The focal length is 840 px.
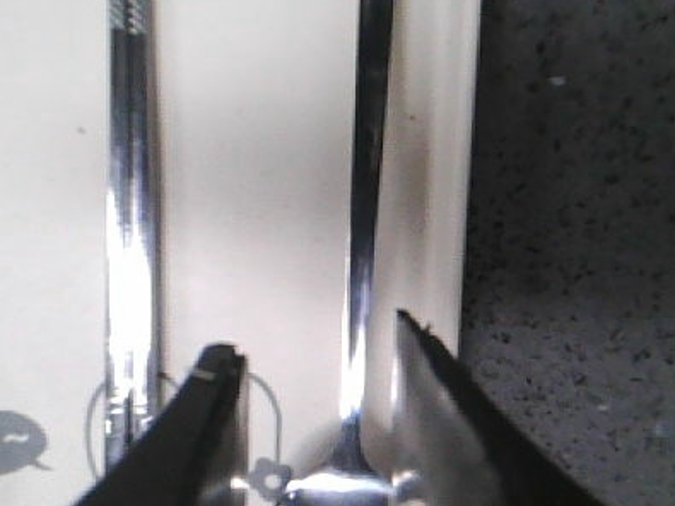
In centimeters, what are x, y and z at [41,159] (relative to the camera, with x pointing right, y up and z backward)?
(-6.8, 2.1, -19.1)

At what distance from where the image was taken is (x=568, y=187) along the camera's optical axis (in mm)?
190

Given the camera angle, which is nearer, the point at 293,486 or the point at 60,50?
the point at 60,50

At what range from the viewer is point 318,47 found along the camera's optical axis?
18.2 cm

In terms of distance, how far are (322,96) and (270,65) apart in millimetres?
13

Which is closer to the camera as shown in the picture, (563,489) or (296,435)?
(563,489)

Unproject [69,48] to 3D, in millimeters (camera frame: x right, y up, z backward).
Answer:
(-60, 46, -184)

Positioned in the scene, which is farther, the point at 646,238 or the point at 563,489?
the point at 646,238

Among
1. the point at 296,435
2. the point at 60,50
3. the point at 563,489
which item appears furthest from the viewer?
the point at 296,435

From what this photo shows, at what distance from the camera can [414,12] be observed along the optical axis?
0.587 ft

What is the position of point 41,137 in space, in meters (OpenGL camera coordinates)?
(-0.068, 0.026, -0.189)

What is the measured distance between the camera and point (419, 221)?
0.626 feet

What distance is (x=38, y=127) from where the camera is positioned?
189 mm

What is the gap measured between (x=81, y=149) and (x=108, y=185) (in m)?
0.010

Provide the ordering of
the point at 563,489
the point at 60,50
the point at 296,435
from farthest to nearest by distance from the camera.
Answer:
the point at 296,435 > the point at 60,50 > the point at 563,489

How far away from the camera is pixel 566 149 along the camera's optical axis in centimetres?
18.7

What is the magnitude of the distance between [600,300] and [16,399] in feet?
0.458

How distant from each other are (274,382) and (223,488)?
10.5cm

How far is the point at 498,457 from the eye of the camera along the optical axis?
0.085 meters

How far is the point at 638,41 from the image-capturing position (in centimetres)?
18.1

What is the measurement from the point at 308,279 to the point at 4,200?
0.073 meters

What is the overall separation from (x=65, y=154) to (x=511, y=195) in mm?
102

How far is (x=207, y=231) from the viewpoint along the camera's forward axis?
0.194 meters
